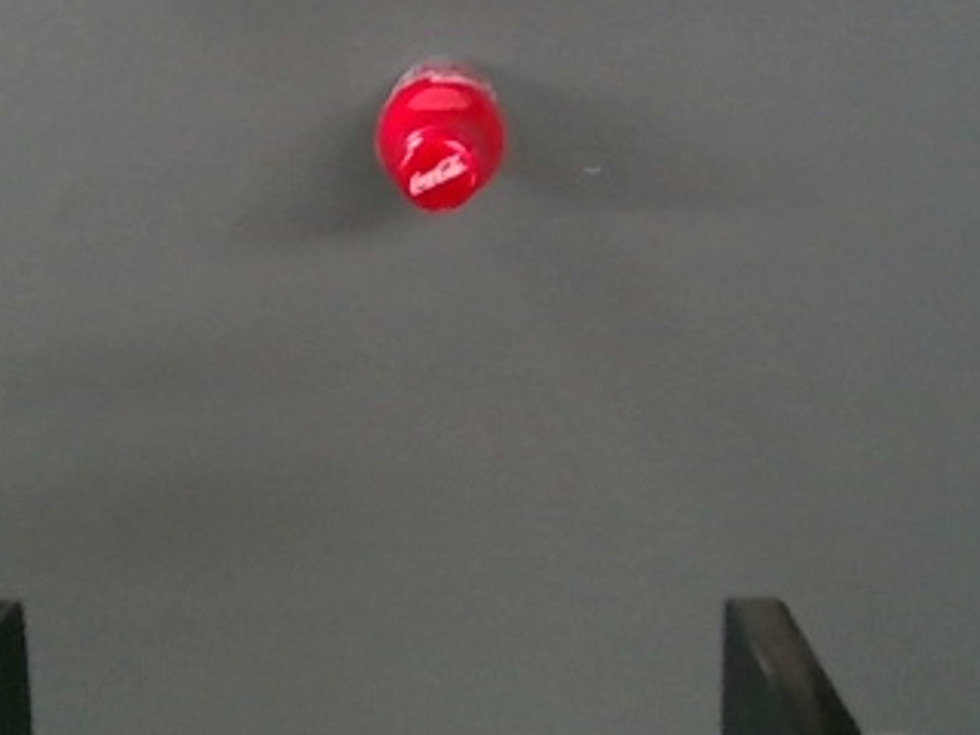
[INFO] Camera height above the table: 58.3cm
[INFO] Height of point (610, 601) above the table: 0.0cm
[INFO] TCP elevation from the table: 44.3cm
